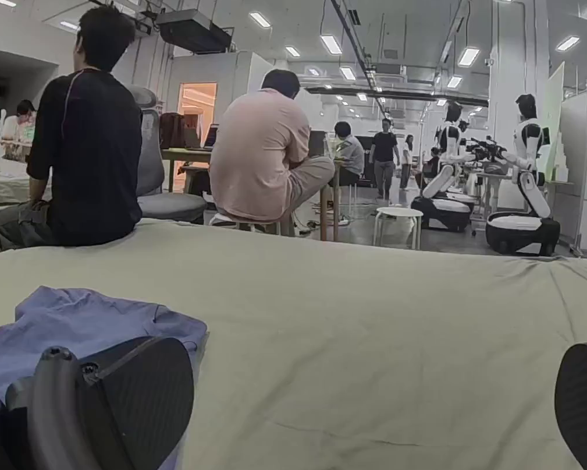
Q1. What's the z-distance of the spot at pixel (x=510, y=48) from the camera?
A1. That's 420.8 cm.

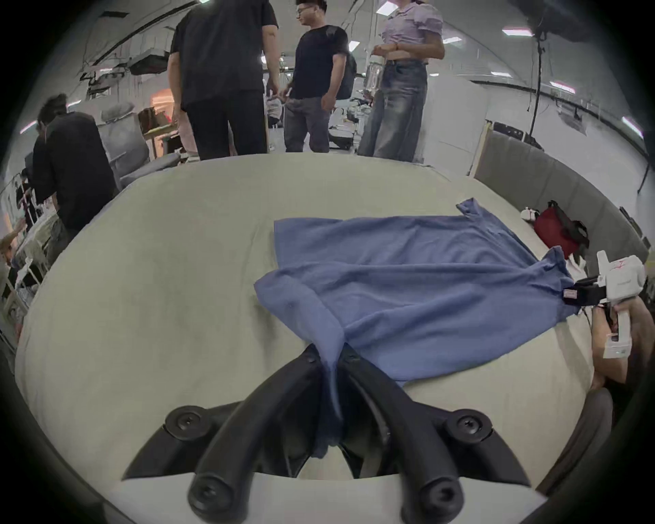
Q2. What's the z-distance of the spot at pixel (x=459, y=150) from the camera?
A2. That's 236.1 cm.

